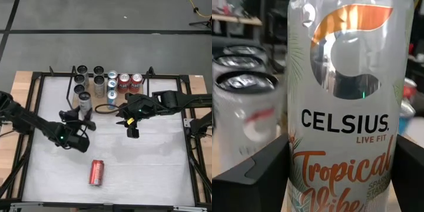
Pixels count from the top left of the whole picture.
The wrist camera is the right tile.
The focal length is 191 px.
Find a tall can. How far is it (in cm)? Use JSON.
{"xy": [347, 106], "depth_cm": 6.5}
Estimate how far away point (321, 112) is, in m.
0.068
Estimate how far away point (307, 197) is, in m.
0.077
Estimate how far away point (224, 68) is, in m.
0.197
